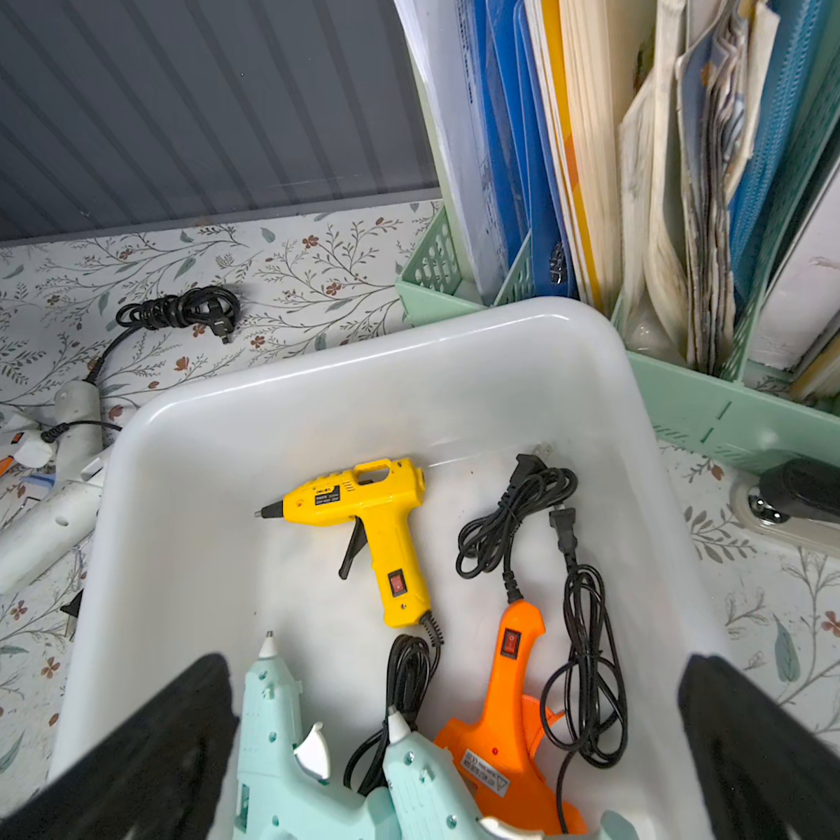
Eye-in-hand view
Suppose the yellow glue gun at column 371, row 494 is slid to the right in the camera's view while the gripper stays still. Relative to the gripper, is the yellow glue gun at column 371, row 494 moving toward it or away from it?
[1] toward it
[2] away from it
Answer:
1
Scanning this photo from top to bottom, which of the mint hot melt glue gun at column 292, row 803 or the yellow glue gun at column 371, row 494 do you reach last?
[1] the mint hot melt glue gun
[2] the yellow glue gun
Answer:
1
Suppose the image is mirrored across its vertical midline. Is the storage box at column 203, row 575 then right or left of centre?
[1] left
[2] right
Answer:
2
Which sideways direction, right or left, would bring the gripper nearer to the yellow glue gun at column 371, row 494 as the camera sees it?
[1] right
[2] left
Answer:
2
